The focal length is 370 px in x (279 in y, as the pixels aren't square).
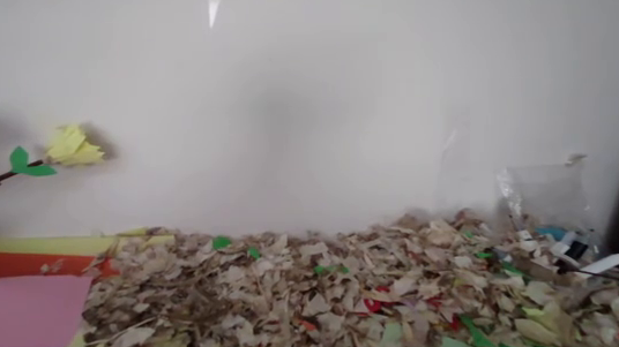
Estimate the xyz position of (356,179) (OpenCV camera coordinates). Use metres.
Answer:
(0.075, 0.009, 0.606)

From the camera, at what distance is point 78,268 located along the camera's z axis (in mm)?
508

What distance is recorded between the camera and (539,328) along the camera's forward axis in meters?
0.444

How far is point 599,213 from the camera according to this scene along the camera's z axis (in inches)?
28.14

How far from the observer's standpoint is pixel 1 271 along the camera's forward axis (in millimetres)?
482

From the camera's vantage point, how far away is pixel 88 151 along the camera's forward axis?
42.2 centimetres

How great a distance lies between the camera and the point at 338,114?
565 mm

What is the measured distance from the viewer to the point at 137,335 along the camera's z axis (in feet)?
1.296

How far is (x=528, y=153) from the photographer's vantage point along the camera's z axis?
2.092 ft

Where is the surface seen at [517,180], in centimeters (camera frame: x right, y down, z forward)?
(34.8, 1.0, 64.9)

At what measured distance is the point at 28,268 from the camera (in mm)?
491

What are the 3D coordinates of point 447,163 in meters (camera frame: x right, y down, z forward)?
(0.223, -0.026, 0.617)
